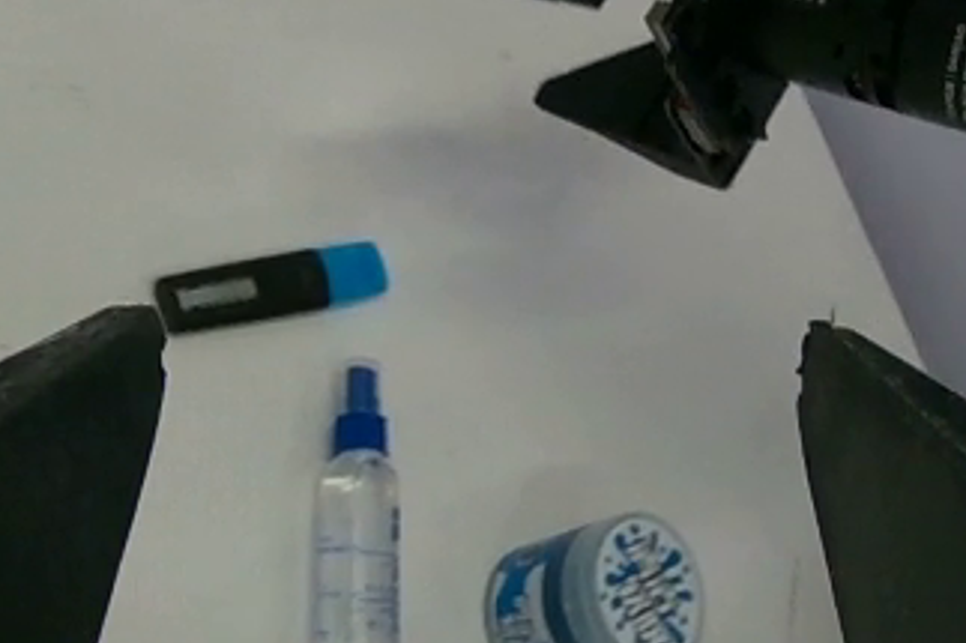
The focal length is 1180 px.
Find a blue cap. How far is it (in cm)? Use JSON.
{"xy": [357, 426], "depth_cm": 47.6}
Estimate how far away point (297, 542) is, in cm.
46.2
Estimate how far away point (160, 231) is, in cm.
48.0
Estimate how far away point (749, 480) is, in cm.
64.8
